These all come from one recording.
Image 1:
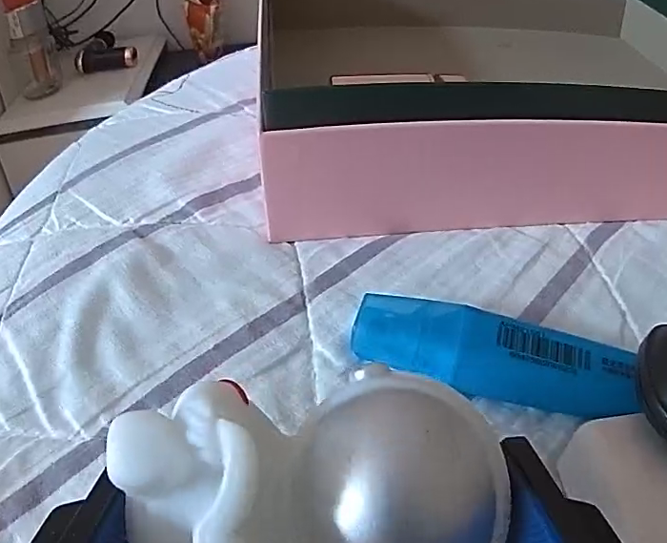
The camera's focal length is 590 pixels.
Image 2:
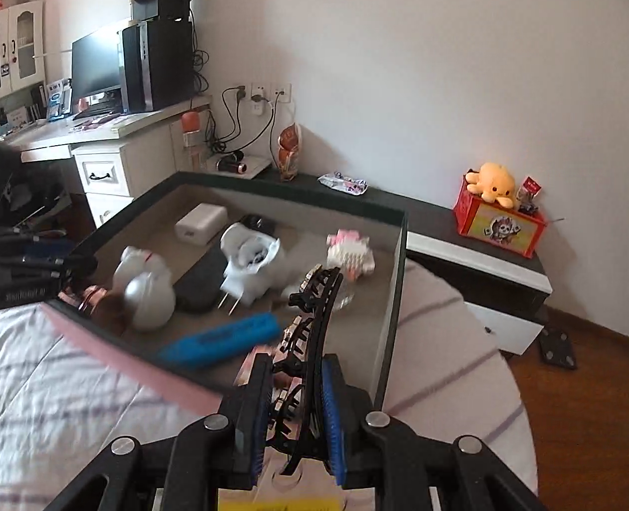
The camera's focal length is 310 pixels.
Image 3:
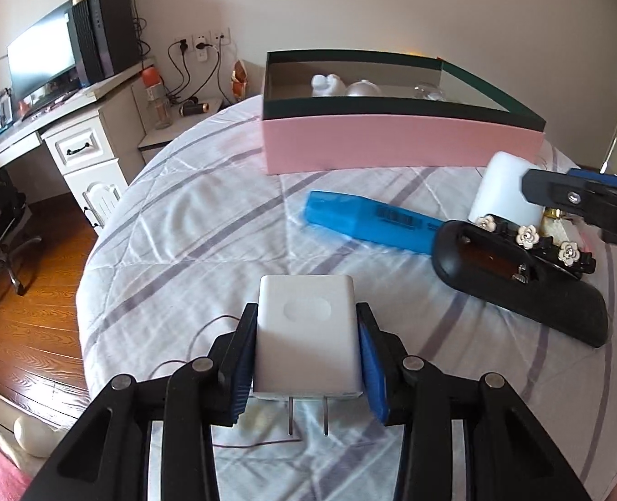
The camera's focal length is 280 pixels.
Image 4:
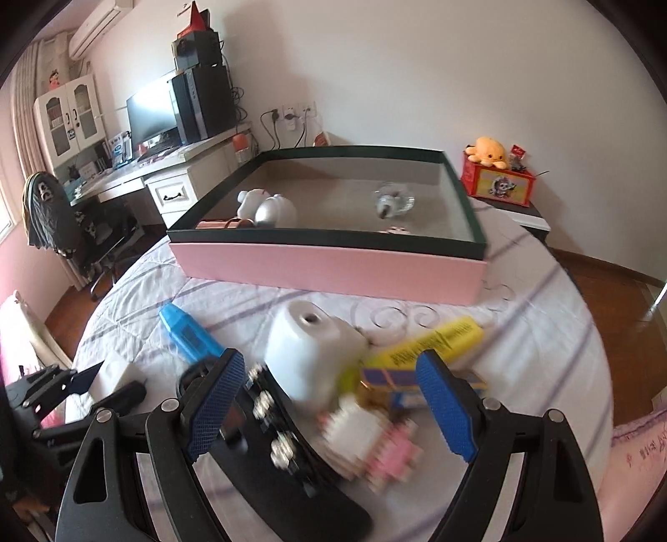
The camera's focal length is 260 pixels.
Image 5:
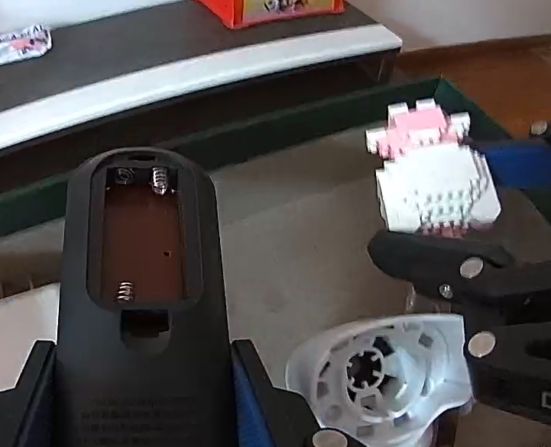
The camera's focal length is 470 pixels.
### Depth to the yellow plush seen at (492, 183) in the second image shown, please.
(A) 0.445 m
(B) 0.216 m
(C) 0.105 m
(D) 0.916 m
(D)

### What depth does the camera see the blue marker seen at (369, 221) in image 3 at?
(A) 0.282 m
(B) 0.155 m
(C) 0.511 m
(B)

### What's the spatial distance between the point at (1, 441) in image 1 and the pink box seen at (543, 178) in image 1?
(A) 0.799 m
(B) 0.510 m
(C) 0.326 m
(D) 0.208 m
(D)

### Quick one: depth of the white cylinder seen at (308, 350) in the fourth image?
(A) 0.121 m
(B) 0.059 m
(A)

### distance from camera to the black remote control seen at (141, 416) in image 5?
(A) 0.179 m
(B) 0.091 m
(B)

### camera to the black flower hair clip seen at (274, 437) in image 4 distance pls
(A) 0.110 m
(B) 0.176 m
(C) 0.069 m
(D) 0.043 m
(A)

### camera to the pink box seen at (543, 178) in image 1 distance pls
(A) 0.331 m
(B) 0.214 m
(B)

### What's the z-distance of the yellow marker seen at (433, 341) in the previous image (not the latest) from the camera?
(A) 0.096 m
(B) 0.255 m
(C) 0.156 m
(C)

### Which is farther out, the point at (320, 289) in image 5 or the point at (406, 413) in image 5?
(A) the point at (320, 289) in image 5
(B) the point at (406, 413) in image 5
(A)

